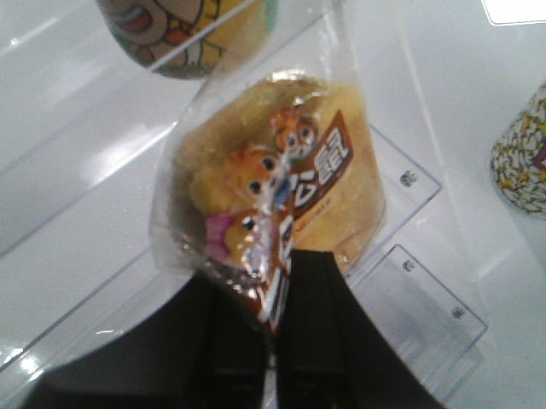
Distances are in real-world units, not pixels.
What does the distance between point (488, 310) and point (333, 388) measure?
295 millimetres

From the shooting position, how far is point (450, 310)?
12.43 inches

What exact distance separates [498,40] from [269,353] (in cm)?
44.3

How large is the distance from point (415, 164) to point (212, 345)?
0.322 metres

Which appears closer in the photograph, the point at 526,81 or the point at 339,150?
the point at 339,150

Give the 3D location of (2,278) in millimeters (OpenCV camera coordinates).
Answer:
(-211, 72, 328)

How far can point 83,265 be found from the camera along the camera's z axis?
331 mm

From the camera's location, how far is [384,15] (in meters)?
0.439

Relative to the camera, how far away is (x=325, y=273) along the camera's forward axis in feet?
0.333

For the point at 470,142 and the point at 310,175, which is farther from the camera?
the point at 470,142

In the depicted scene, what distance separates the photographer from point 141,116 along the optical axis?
15.17 inches

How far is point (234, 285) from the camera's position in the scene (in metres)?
0.090

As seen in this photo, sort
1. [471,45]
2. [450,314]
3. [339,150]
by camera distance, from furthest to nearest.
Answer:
1. [471,45]
2. [450,314]
3. [339,150]

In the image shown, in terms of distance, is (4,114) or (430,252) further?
(4,114)

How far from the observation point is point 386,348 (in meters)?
0.079

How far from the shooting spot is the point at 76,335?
30.9cm

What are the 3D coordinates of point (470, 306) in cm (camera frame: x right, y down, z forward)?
(14.8, 9.1, 31.8)

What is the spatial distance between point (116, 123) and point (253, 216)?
0.328m

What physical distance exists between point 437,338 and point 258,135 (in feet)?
0.875

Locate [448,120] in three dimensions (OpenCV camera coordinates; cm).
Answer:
(16.0, -5.9, 38.5)

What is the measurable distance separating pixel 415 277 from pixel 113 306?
23.2cm

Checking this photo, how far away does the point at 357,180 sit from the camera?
0.483 feet

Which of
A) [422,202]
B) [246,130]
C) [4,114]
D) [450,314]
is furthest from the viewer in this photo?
[4,114]
